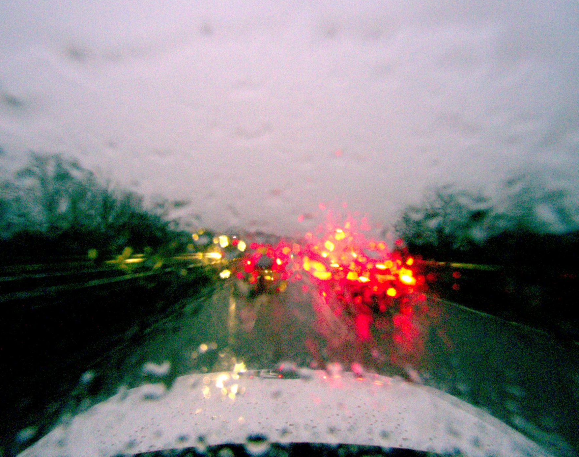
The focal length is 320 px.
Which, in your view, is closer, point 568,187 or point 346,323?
point 346,323

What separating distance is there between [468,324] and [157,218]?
44138 mm

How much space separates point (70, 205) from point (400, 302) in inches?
1763

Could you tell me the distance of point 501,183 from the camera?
1820 cm

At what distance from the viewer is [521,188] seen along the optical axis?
56.5ft

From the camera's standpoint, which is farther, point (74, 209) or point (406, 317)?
point (74, 209)

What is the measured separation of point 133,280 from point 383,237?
7.09m

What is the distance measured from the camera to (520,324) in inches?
265

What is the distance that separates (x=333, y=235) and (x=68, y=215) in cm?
3777

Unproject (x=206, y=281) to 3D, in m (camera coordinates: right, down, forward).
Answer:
(-3.52, 2.19, 13.17)

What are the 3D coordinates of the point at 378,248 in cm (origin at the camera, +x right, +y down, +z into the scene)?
(245, 57, 909)

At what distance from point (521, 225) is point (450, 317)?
14.2 metres

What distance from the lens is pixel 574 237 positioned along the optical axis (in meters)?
11.2

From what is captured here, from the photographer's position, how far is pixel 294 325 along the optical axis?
20.7 ft

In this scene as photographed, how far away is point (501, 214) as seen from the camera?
16.9 meters

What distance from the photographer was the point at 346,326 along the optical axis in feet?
20.6

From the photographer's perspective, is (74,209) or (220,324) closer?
(220,324)

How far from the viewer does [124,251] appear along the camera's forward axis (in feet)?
107

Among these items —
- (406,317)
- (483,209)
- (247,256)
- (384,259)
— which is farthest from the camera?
(483,209)

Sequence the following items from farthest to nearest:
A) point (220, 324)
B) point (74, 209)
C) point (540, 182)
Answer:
point (74, 209) > point (540, 182) > point (220, 324)

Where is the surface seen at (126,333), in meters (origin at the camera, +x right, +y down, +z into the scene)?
(-3.03, 1.91, 5.64)

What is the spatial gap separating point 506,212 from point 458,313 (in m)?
12.1

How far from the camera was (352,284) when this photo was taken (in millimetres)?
9051
